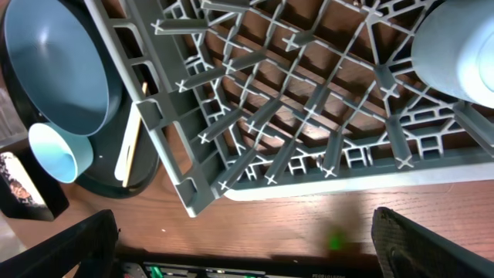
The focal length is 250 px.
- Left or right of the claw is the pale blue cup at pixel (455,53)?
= right
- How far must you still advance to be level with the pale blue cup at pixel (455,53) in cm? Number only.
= 7.7
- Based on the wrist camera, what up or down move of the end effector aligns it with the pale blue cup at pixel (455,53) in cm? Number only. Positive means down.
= -5.6
